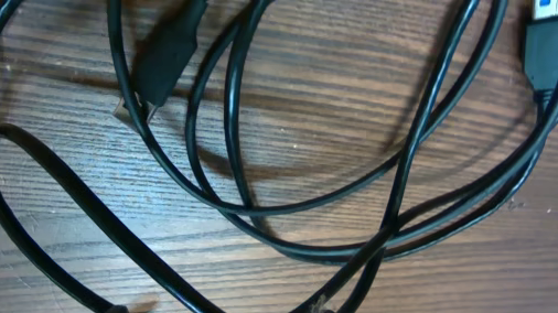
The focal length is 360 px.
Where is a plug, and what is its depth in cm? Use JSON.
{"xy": [164, 55], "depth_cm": 12.4}
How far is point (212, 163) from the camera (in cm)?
15.6
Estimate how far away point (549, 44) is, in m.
0.133
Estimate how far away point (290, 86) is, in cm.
13.8
